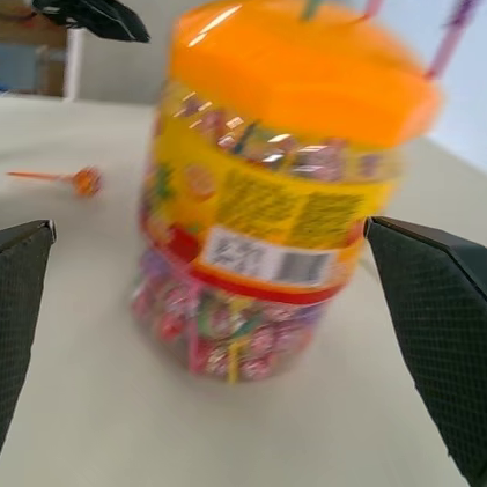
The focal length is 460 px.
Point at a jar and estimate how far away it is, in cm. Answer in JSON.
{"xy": [274, 186], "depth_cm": 21.2}
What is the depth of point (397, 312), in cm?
8.9
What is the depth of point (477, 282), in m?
0.07
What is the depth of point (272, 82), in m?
0.19
